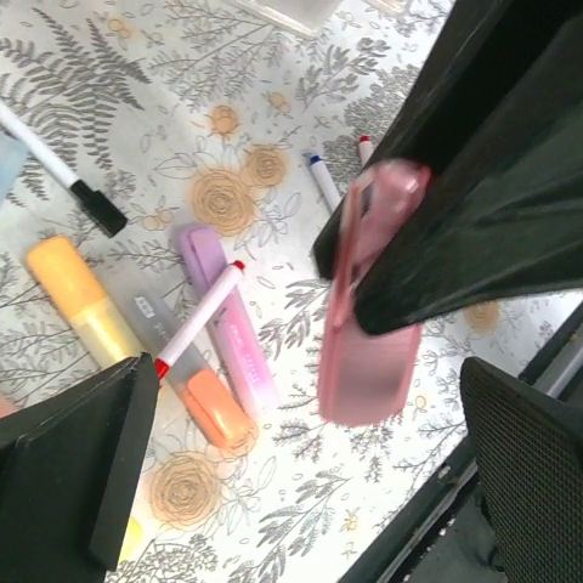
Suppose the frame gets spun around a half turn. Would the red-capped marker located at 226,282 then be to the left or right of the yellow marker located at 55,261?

left

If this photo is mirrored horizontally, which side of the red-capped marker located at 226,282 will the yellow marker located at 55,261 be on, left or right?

right

